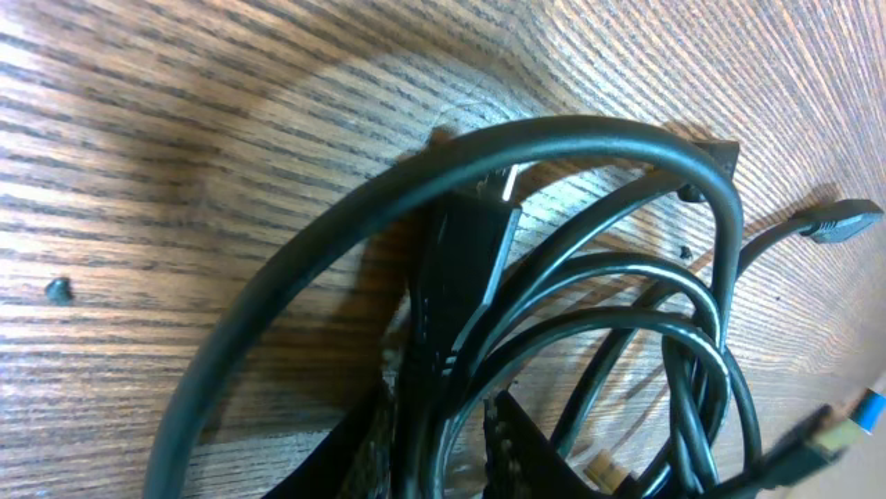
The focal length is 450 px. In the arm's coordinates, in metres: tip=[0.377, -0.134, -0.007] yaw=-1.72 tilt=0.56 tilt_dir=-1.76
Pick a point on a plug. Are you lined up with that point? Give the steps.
Plug: pixel (845, 216)
Where the gripper would land: (439, 410)
Offset right in the image ≈ 0.188 m
Offset up in the image ≈ 0.006 m
Image right, in the arm's axes = (cos(yaw), sin(yaw)) = (cos(-1.72), sin(-1.72)) = (-0.149, -0.989)
Image up, in the arm's axes = (-sin(yaw), cos(yaw)) = (0.989, -0.149)
Move = offset right × image right + offset up × image up = 0.188 × (-0.149, -0.989) + 0.006 × (0.989, -0.149) = (-0.022, -0.187) m
New position = tip + move = (0.377, -0.134) + (-0.022, -0.187) = (0.355, -0.321) m
Distance to move = √((-0.022)² + (-0.187)²) = 0.188 m
Lined up (within 0.02 m)? 0.188 ≥ 0.02, so no
